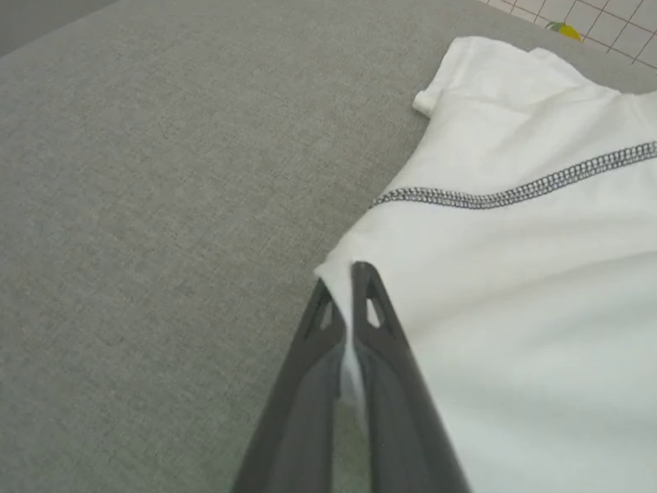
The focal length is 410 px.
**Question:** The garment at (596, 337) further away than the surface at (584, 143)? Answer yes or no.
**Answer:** no

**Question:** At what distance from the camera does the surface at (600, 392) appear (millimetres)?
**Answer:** Around 155 millimetres.

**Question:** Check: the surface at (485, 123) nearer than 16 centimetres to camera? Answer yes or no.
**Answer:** no

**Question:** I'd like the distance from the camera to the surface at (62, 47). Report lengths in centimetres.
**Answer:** I'd estimate 27 centimetres.

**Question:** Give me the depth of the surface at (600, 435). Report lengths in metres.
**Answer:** 0.15 metres from the camera.

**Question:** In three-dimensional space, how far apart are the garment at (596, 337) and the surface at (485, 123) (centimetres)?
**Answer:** I get 13 centimetres.

